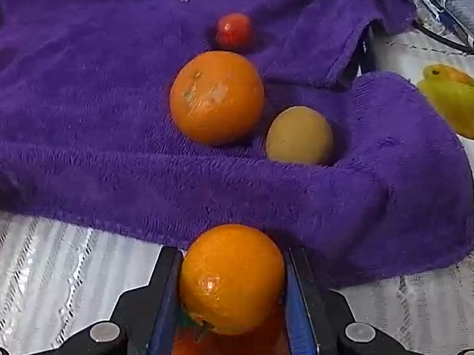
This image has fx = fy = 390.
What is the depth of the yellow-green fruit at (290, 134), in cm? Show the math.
True size ≈ 2.6 cm
Edges: (267, 132), (333, 138)
Size in pixels = √((333 − 267)² + (138 − 132)²) = 66 px
Distance from the camera = focal length × true size / size in pixels = 390 × 2.6 / 66 = 15.4 cm
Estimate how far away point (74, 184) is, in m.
0.136
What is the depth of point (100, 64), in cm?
22.4
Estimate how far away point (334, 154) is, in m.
0.150
